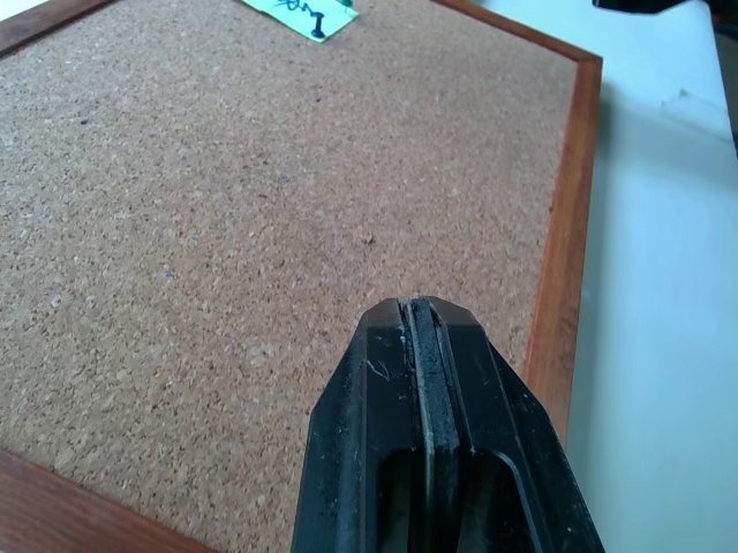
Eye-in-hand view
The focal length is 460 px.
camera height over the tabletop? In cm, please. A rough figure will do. 14
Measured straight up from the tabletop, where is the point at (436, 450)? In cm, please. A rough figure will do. 8
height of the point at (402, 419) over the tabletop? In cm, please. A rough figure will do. 8
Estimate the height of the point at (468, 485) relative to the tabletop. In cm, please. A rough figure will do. 8
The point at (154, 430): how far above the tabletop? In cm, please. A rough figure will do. 0
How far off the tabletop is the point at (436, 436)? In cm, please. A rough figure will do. 8
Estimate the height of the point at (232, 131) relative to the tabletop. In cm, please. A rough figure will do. 0
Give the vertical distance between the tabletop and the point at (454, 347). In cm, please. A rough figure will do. 8
